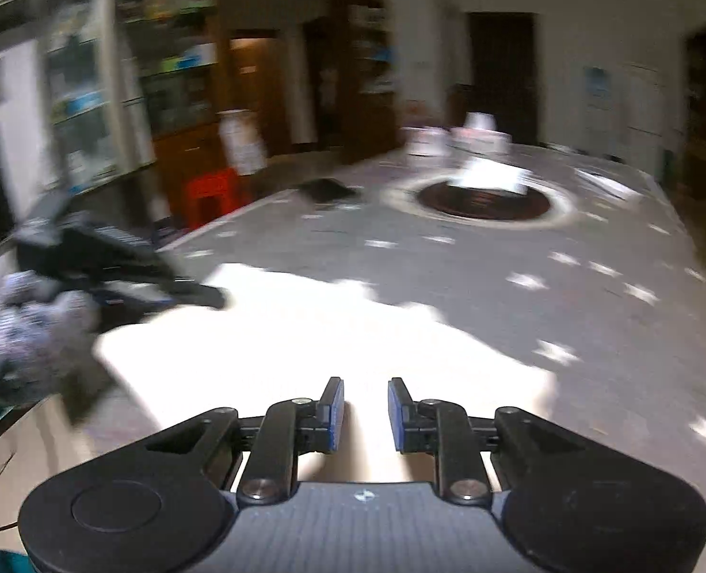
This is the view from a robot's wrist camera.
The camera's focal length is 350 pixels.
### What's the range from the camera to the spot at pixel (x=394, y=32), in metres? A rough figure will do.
3.6 metres.

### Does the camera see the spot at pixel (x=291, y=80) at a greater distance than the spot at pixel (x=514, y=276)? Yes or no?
Yes.

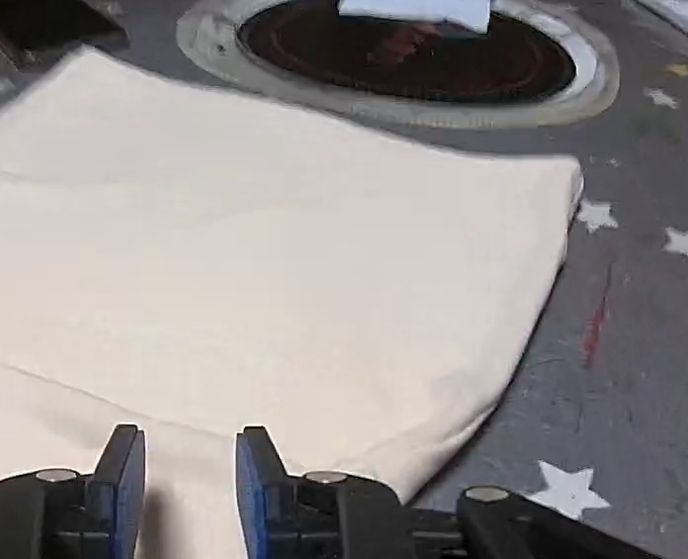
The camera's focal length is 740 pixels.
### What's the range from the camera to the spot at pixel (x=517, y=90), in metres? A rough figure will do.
0.4 metres.

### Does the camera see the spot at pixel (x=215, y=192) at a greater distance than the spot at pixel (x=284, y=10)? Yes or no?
No.

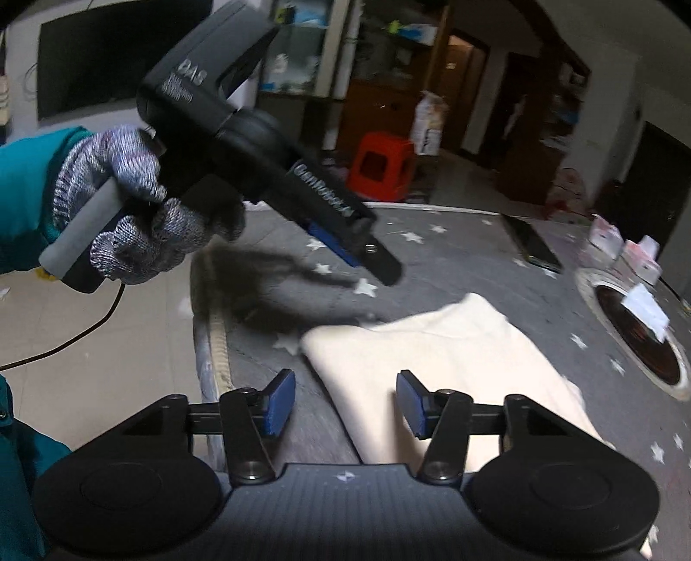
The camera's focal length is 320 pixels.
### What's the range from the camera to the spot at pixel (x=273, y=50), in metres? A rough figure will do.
1.2 metres.

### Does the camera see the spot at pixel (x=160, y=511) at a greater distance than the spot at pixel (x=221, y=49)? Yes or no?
No.

